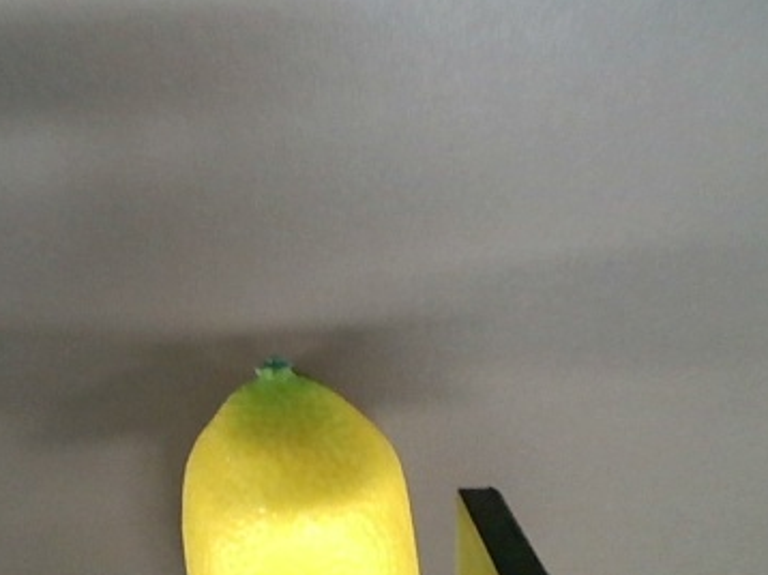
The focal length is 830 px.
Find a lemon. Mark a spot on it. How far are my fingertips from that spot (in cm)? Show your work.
Where the fingertips would meet: at (214, 501), depth ≈ 16.4 cm
Lemon: at (294, 567), depth ≈ 18.9 cm
Ahead = object depth - fingertip depth = 18.9 - 16.4 = 2.5 cm
Right of the fingertips ≈ 1.7 cm
Down from the fingertips ≈ 2.5 cm
Total distance = sqrt(ahead^2 + right^2 + down^2) = sqrt(2.5^2 + 1.7^2 + 2.5^2) = 3.9 cm
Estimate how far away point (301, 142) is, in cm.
21.8
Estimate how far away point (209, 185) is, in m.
0.221
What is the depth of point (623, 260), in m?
0.227
